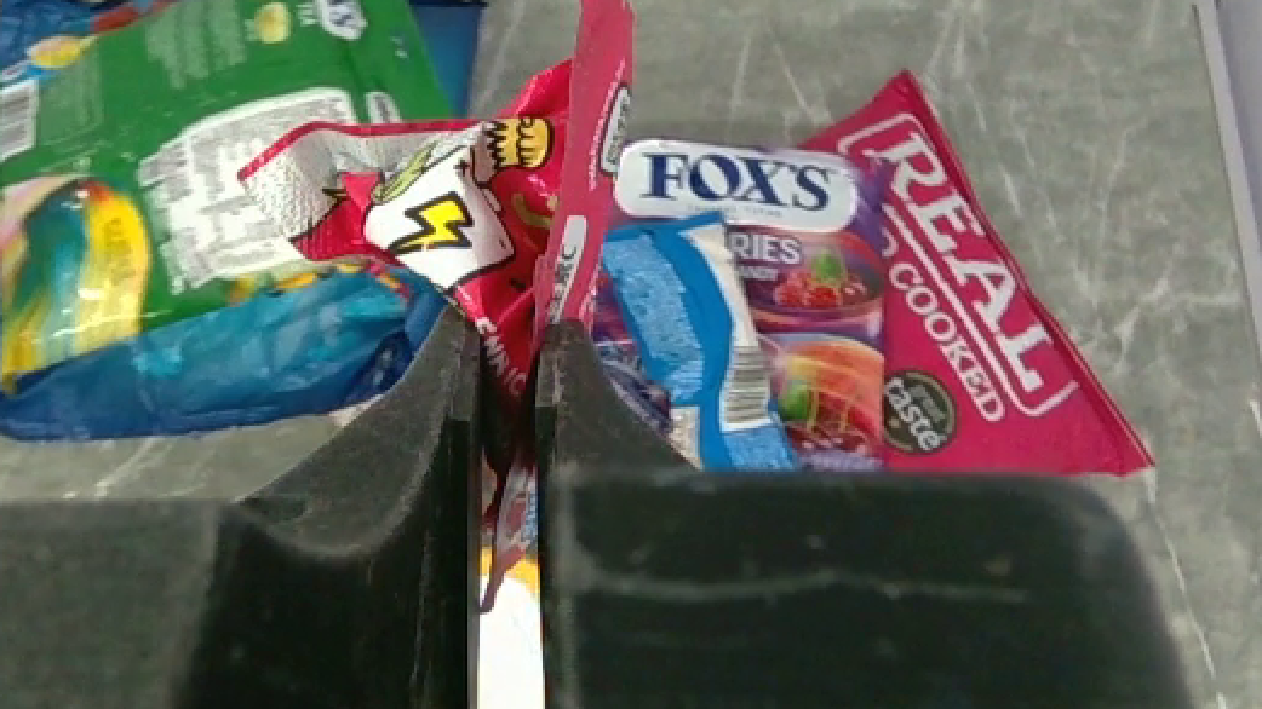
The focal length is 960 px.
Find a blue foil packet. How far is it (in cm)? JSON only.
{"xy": [672, 272], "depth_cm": 33.9}
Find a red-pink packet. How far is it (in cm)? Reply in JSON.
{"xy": [989, 383], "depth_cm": 36.8}
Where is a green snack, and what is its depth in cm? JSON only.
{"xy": [117, 218], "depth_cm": 30.8}
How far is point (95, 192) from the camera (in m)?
0.31
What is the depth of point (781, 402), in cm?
35.2
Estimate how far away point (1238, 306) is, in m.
0.45
